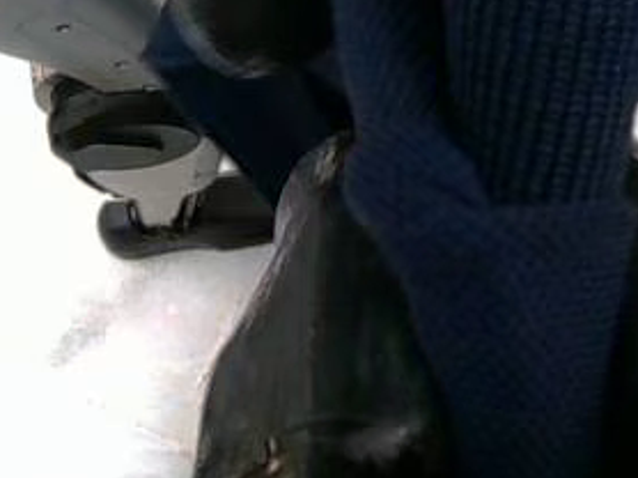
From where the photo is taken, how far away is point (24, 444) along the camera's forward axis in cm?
76.5

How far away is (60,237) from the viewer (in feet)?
2.641

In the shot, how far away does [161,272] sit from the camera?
789 mm

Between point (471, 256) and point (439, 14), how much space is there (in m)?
0.017

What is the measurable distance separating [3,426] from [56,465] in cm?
5.5

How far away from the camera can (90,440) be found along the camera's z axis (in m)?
0.761

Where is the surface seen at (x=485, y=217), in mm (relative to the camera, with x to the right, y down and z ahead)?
(10, -1, 57)

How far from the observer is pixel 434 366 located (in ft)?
0.192

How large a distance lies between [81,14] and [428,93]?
32.2 centimetres

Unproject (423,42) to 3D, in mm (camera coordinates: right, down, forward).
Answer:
(7, -13, 61)

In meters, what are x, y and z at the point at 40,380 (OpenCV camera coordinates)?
(-0.225, 0.114, 0.776)

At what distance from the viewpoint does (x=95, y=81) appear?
42.1cm

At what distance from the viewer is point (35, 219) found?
2.663 ft

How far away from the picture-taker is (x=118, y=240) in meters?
0.767

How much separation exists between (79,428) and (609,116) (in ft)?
2.472

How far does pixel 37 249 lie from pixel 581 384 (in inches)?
31.01

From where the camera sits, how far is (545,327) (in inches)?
2.24

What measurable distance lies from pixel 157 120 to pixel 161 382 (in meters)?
0.362
